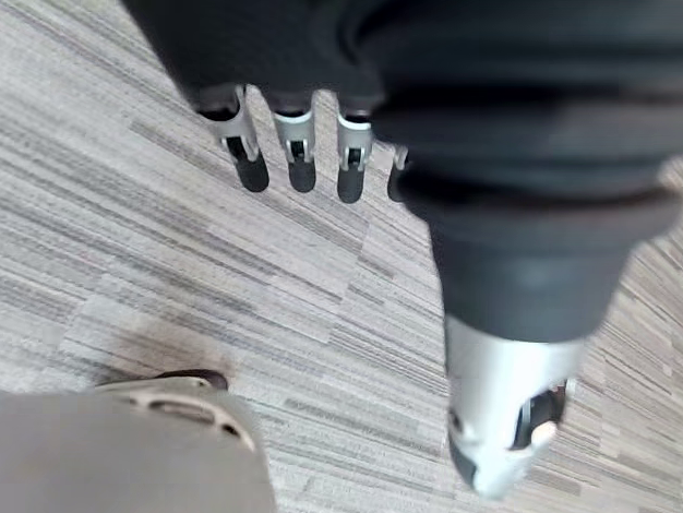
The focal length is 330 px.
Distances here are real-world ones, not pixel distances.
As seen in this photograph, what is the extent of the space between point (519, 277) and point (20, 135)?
681 mm

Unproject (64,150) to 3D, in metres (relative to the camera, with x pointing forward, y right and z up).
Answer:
(0.511, -0.419, 0.161)

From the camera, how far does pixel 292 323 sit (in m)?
0.613

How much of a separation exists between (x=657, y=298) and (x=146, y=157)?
1.768m

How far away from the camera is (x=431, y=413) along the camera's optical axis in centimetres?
70.5

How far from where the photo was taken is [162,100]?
1.917 feet

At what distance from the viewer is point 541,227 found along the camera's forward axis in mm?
70

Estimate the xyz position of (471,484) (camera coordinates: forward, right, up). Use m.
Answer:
(0.117, 0.048, -0.083)

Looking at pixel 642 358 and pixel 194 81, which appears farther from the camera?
pixel 642 358

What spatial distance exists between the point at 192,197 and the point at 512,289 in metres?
0.590

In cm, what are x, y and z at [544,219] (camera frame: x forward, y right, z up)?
(6.9, 4.3, 0.8)

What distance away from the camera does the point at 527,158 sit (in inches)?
2.54

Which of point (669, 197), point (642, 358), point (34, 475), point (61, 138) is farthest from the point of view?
point (642, 358)

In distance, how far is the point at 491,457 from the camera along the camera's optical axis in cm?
10.6

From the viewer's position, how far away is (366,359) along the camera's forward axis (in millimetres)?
664

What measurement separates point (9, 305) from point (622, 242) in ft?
2.097

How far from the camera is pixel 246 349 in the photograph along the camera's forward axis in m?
0.567

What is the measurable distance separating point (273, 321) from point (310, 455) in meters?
0.248

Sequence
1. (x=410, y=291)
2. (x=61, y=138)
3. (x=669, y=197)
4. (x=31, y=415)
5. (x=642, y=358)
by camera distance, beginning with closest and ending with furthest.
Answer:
(x=669, y=197) < (x=31, y=415) < (x=61, y=138) < (x=410, y=291) < (x=642, y=358)

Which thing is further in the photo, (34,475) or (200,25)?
(34,475)

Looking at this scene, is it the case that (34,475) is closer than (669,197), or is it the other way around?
(669,197)

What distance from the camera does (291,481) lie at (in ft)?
1.831

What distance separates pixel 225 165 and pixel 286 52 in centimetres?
58.2
